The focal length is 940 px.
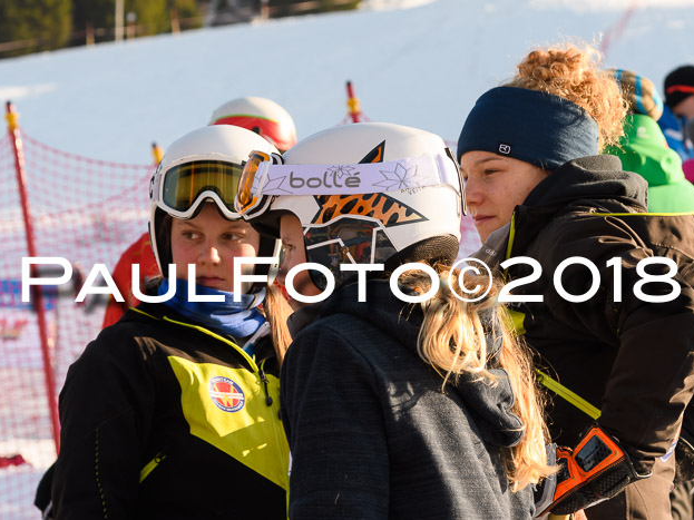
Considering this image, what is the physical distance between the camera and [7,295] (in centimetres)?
1212

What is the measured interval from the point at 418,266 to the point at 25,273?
6.72ft

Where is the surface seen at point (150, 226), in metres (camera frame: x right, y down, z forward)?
(-0.62, -0.11, 2.96)

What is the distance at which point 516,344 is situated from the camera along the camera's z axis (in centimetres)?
225

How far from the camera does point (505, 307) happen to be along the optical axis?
2.54 meters

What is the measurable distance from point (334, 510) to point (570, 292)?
102cm

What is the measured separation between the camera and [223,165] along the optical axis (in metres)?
2.84

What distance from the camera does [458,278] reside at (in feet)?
6.60

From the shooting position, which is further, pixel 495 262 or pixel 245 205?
pixel 495 262

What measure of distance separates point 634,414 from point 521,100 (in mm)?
1073

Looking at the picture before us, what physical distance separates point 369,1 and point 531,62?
59.1 metres

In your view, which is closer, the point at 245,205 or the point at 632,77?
the point at 245,205

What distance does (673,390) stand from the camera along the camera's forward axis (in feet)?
7.49

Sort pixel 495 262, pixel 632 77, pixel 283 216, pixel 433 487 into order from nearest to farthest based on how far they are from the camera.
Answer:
pixel 433 487
pixel 283 216
pixel 495 262
pixel 632 77

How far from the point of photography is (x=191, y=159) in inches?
112

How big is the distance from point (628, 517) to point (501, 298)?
2.81 ft

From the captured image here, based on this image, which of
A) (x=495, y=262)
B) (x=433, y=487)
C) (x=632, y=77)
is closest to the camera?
(x=433, y=487)

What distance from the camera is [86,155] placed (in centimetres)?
2497

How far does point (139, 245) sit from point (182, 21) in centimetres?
4754

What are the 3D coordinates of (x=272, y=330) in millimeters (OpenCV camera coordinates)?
(-219, 206, 2753)

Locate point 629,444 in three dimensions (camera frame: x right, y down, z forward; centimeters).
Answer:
(70, 46, 231)

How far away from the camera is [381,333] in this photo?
1.90m

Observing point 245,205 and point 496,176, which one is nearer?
point 245,205
